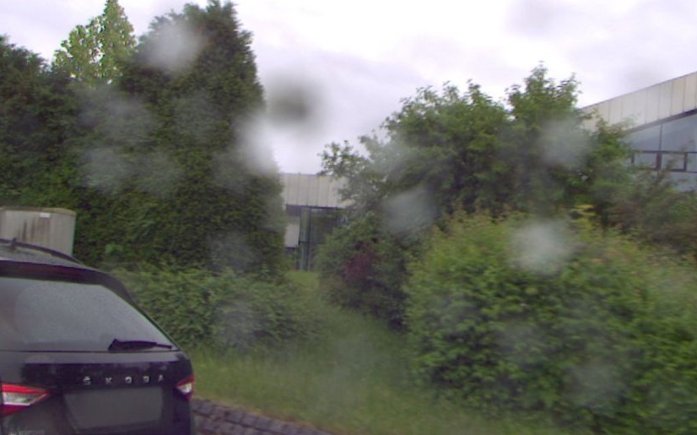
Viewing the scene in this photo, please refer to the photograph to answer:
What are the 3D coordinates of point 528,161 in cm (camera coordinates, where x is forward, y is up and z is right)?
(1195, 75, 254)

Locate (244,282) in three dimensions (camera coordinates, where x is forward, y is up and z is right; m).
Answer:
(9.31, -0.71, -1.17)

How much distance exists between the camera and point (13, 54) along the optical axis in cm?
1143

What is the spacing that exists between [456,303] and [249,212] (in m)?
3.31

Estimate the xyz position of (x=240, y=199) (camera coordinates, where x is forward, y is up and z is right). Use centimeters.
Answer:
(978, 20, -128)

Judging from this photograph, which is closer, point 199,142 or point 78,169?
point 199,142

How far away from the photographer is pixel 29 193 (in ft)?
35.1

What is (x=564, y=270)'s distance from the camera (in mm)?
7377

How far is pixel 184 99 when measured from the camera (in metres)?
10.2

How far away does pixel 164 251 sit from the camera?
9728 millimetres

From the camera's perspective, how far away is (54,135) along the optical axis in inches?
430

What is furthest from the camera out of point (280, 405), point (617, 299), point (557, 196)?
point (557, 196)

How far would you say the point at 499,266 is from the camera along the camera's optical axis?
7.29 metres

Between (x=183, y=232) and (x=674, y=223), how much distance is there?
5970 mm

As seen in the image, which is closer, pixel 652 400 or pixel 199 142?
pixel 652 400

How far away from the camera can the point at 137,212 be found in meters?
9.92

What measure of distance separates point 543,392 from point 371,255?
317 inches

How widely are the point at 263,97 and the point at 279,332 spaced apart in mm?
3145

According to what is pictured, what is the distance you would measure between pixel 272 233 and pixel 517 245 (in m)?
3.56

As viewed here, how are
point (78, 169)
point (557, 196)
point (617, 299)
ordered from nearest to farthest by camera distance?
point (617, 299), point (78, 169), point (557, 196)

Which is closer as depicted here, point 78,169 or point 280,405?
point 280,405

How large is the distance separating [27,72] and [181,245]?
3837 mm

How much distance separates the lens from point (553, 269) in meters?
7.45
